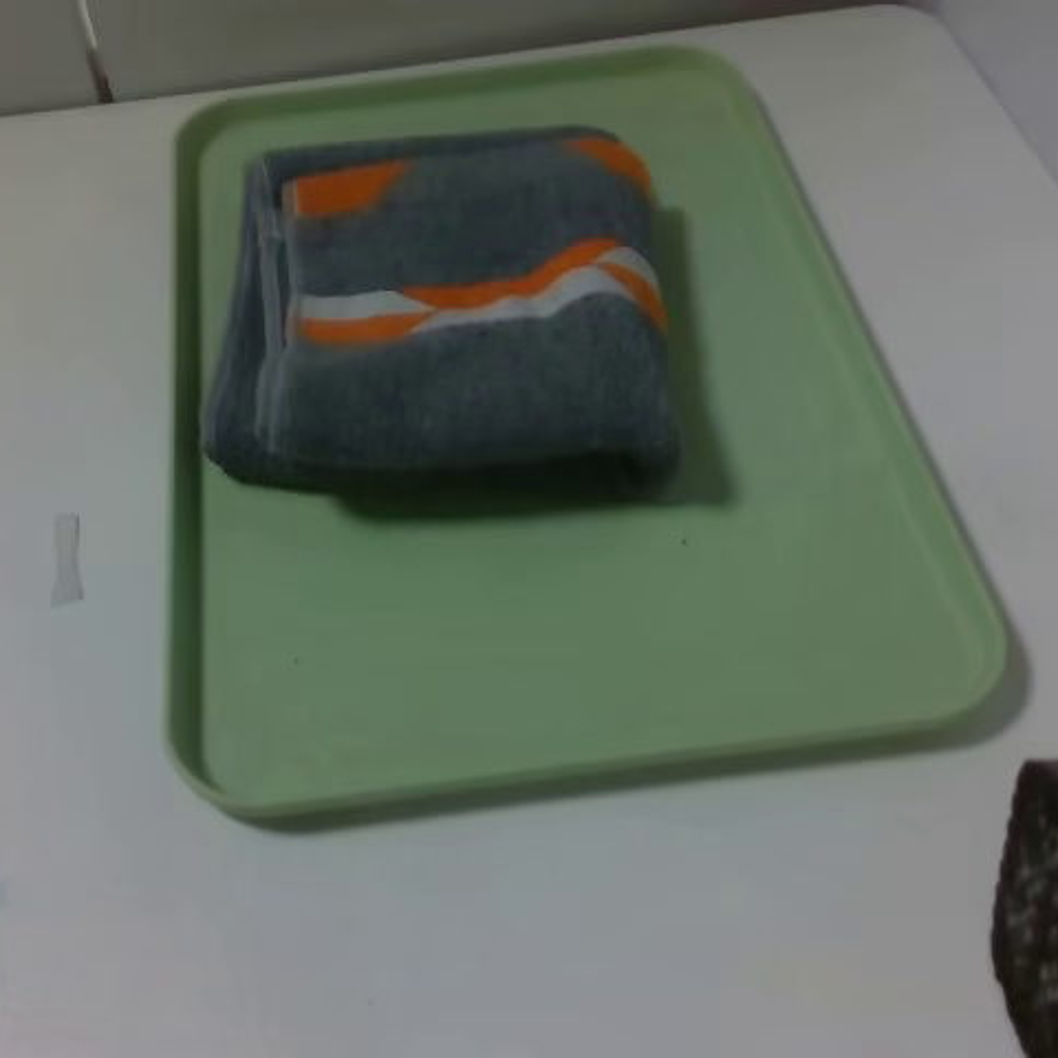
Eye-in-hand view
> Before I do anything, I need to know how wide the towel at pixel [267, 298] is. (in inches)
I'd say 6.5 in.
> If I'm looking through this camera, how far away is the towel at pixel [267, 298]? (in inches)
About 19.9 in.
